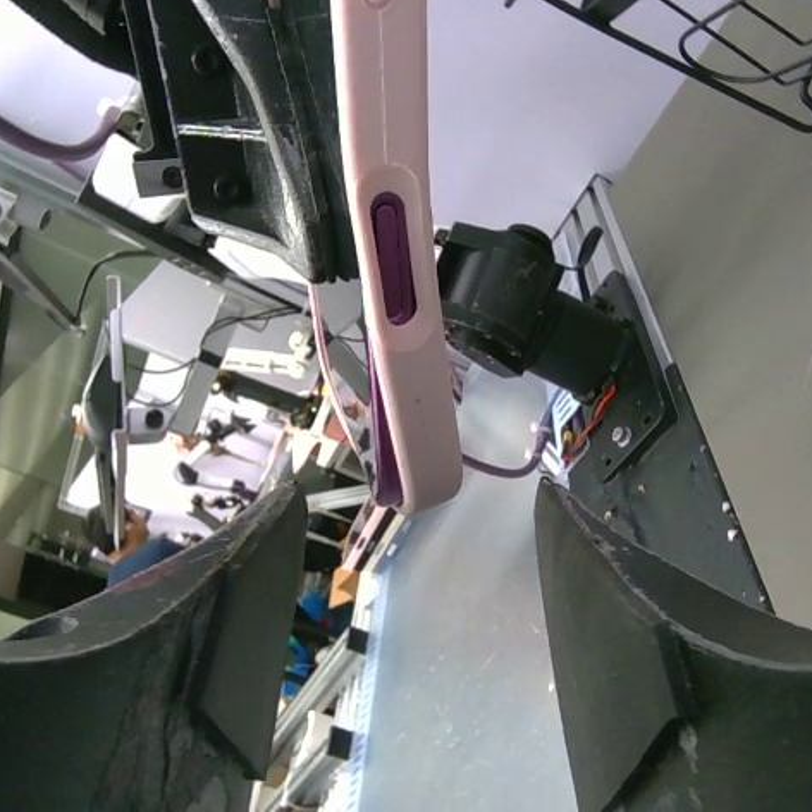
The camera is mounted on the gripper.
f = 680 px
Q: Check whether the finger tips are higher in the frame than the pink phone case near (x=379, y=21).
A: No.
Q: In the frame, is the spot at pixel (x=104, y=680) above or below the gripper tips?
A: Below.
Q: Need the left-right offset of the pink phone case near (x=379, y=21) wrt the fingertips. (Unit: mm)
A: Left 3 mm.
